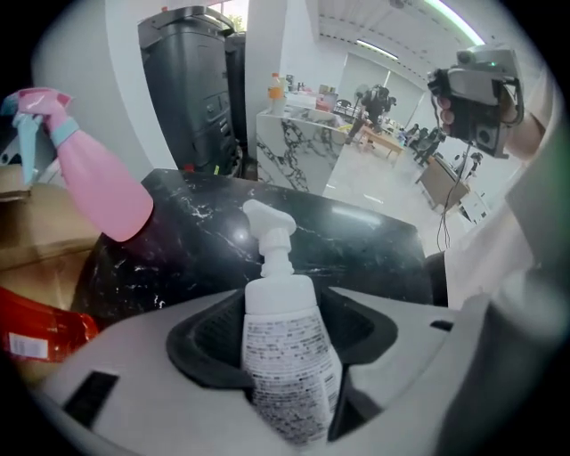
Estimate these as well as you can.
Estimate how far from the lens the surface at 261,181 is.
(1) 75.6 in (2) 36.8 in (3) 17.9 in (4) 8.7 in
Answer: 2
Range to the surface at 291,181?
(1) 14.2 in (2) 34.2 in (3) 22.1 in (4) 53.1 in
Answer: 2
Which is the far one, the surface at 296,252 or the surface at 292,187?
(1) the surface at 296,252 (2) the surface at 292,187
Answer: 2
